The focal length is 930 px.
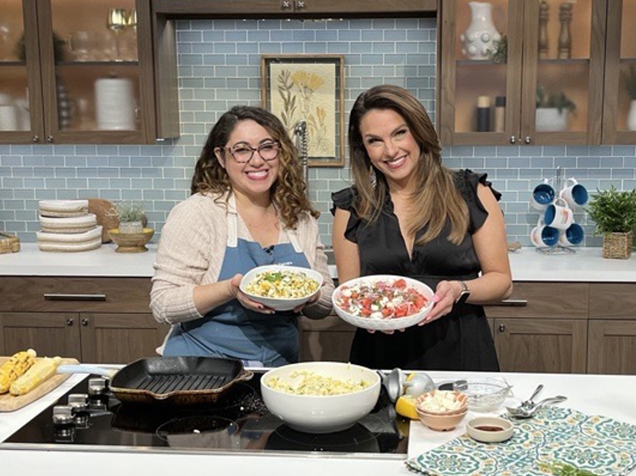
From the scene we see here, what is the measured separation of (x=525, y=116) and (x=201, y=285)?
7.01 feet

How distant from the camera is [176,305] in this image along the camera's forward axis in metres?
2.62

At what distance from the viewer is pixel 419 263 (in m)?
2.87

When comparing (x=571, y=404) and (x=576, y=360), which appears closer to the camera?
(x=571, y=404)

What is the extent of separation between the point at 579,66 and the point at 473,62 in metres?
0.48

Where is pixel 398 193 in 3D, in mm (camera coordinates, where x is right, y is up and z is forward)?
(254, 141, 2902)

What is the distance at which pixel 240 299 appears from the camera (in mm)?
2556

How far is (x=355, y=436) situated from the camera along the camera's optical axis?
1923 millimetres

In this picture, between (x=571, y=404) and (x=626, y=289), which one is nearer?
(x=571, y=404)

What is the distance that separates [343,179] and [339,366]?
2.70 m

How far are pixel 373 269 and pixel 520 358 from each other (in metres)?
1.42

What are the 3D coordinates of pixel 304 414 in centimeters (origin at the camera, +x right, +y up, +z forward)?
(-3, -36, 189)

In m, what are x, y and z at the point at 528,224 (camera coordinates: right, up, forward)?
(1.08, 0.07, 4.68)

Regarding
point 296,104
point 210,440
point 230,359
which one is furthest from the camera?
point 296,104

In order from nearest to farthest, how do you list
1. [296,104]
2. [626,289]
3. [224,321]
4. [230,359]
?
[230,359] < [224,321] < [626,289] < [296,104]

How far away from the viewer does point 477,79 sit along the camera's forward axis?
167 inches

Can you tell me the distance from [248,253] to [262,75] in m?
2.12

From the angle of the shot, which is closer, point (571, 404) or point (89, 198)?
point (571, 404)

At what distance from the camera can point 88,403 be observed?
7.09 ft

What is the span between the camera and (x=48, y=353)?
14.0 ft

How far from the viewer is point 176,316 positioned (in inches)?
104

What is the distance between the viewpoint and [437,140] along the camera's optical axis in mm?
2797

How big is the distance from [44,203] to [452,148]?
2.03m
